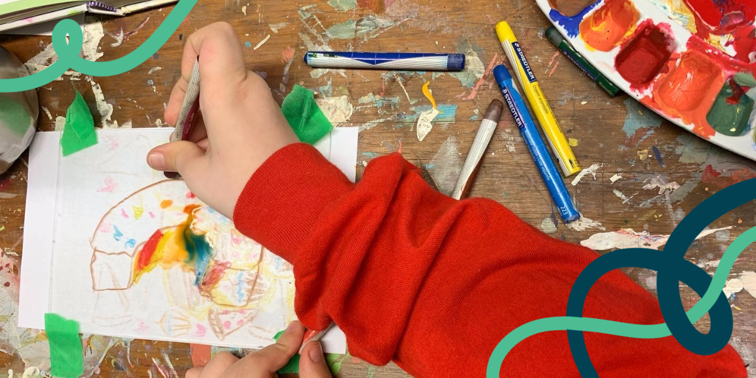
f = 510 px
[request] Checking: how far is the red knit cuff at (288, 197) from my camera right now in cm? Just the number.
[reply] 27.3
[request] Let me know the depth of the white paper at (121, 239). (Unit: cm) Just the number.
[reply] 34.6
[request] Teleop here, how wide is the white paper at (121, 239) so I can set the jaws in cm? Just the number.
[reply] 14.3
[request] Depth to the yellow marker at (537, 99), please. (Unit: cm) Just the number.
[reply] 30.6
[request] Any idea how wide the blue marker at (385, 60) is in cm? Just the number.
[reply] 1.0
[request] Work out how long the yellow marker at (537, 99) is. (Unit: cm) Just the number.
[reply] 10.1
